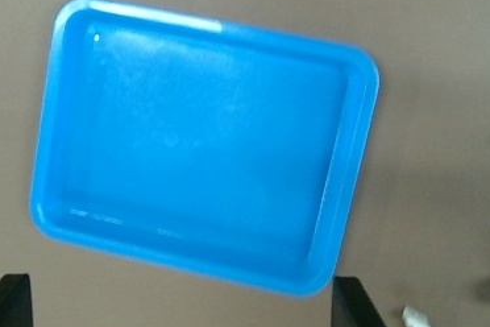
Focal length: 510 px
Would moving the gripper 60 cm in its pointing direction leave it still before the blue tray at (x=203, y=145)?
no
